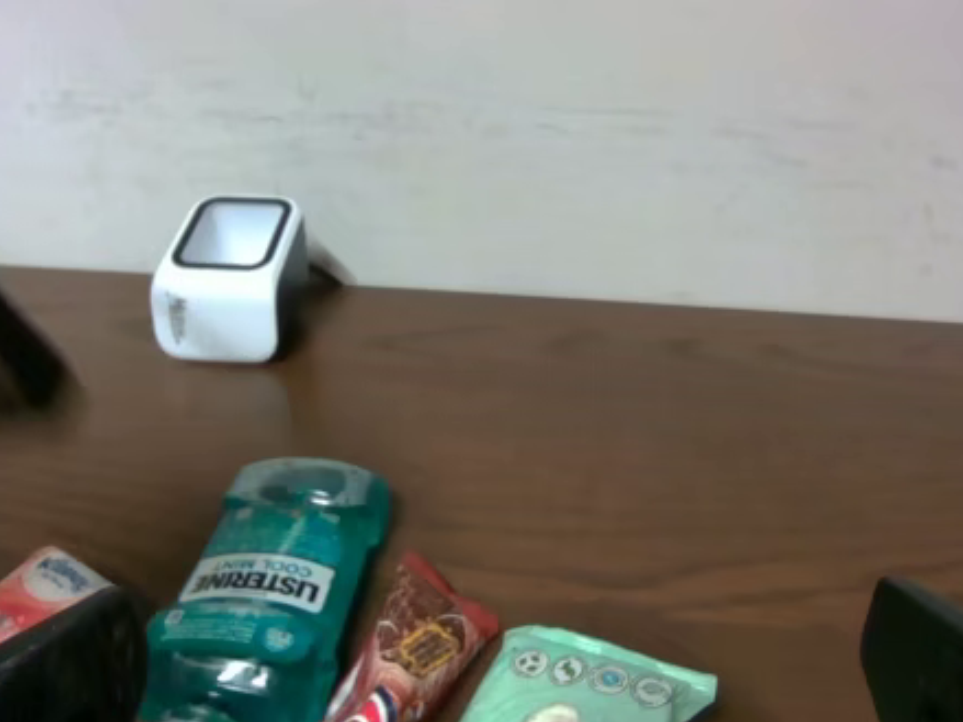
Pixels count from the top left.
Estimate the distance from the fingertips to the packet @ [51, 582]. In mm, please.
257

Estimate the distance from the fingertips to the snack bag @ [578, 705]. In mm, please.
159

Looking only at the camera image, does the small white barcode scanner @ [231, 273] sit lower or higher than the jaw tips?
higher

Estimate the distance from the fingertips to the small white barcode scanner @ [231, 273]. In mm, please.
435

